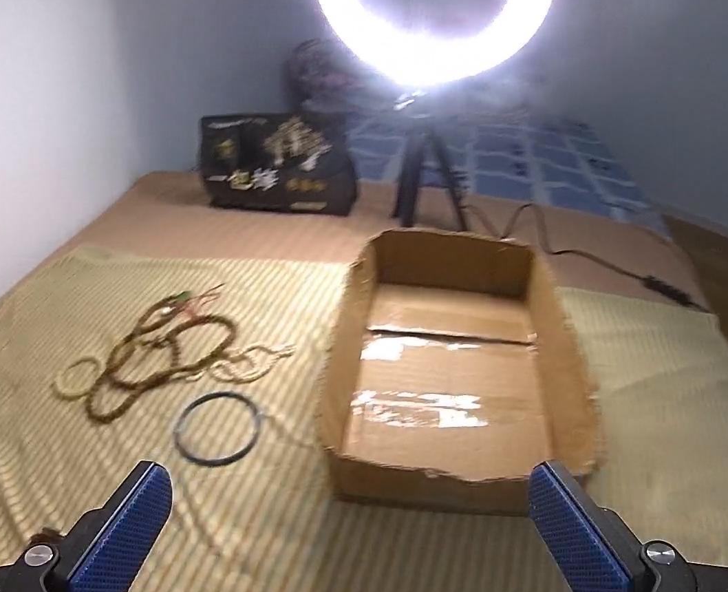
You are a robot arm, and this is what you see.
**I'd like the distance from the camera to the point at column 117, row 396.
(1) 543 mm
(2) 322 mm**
2

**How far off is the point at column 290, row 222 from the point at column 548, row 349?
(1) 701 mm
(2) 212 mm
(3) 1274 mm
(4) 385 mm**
4

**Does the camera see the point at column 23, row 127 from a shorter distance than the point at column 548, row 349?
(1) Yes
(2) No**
2

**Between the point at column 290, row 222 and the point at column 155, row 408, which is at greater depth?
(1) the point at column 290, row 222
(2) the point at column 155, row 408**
1

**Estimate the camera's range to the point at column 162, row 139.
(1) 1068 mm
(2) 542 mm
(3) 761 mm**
3

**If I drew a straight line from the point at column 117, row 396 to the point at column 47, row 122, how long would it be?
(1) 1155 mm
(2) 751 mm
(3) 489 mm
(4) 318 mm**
3

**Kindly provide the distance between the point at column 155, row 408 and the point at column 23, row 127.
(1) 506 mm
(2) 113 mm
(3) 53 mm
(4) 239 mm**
1

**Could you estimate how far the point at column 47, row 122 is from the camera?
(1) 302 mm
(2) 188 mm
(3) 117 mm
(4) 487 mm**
4

